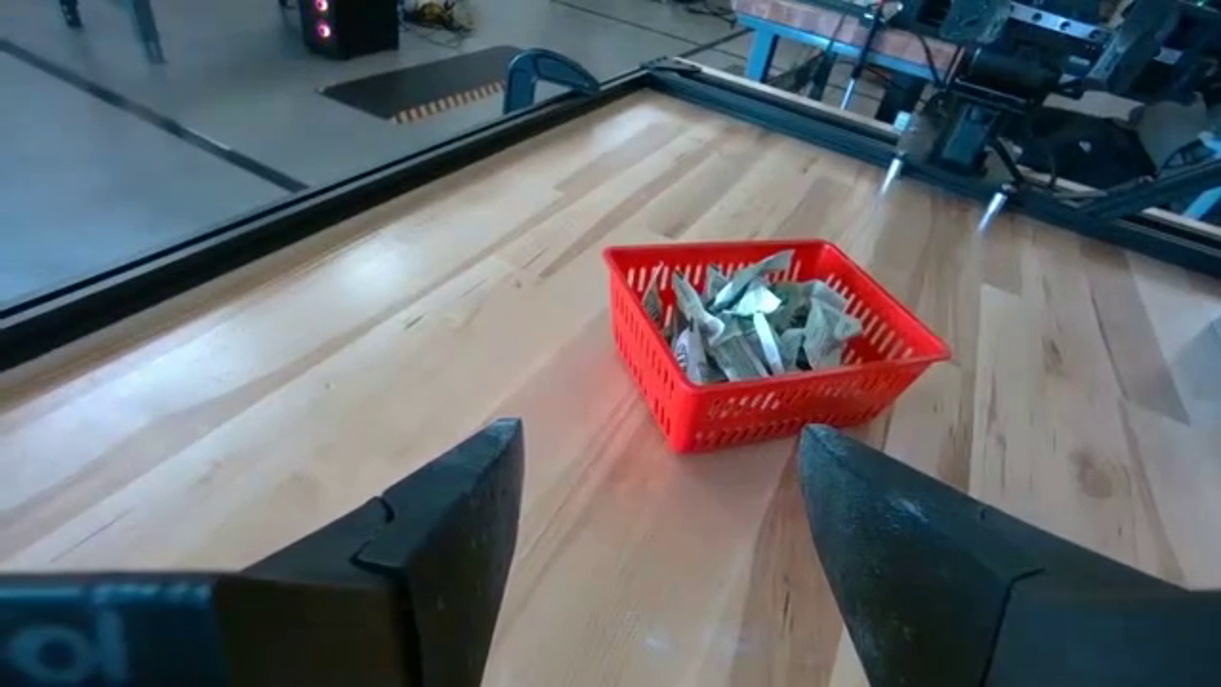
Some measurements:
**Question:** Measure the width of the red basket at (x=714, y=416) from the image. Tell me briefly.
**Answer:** The red basket at (x=714, y=416): about 6.2 inches.

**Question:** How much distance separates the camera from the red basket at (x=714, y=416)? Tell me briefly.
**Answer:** Around 11.1 inches.

